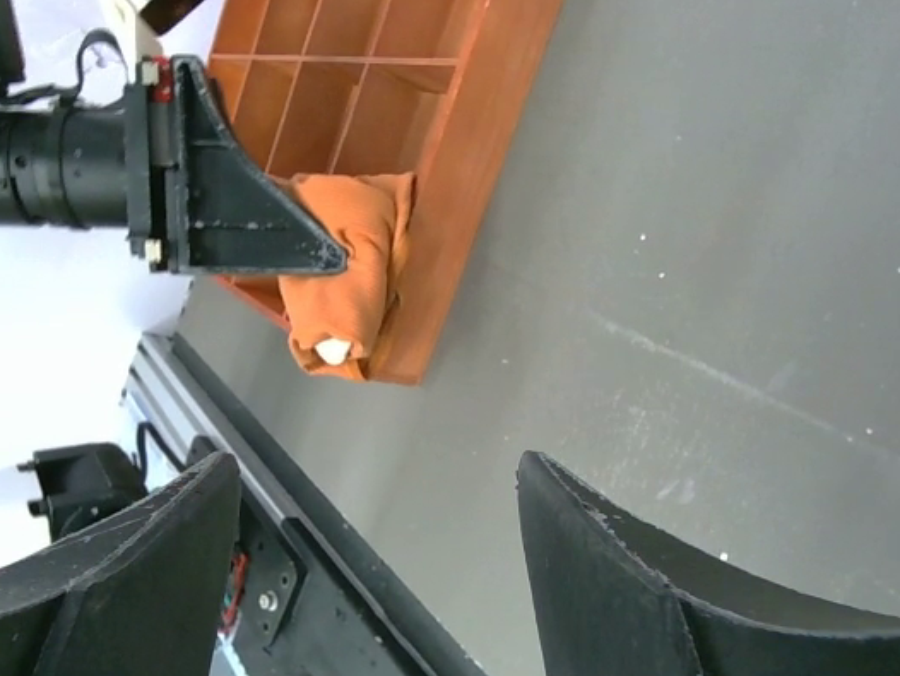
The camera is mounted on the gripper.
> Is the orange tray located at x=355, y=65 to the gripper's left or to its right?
left
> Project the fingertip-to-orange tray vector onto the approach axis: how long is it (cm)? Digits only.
33.6
